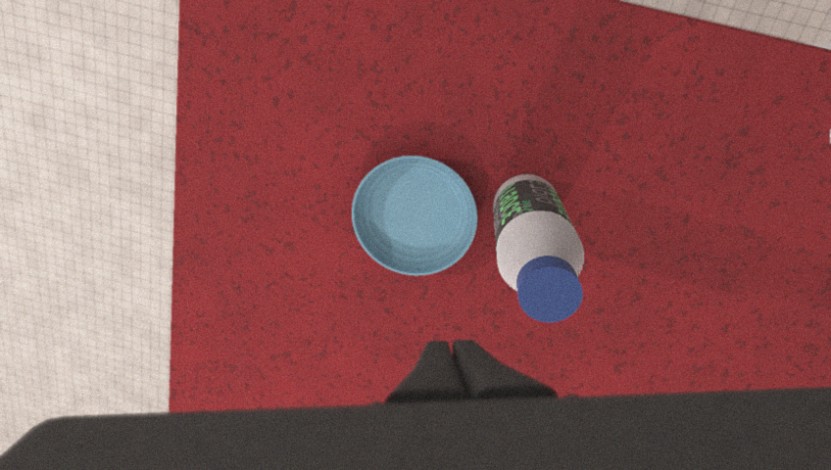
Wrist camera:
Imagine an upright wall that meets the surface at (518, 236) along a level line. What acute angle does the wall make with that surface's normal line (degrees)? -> 69 deg
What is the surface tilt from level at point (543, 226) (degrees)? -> 69 deg
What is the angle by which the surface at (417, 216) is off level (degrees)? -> 0 deg
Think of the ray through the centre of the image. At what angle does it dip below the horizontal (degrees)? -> 67 deg
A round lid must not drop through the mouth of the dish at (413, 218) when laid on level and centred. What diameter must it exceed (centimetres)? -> 9 centimetres
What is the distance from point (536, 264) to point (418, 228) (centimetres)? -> 15 centimetres
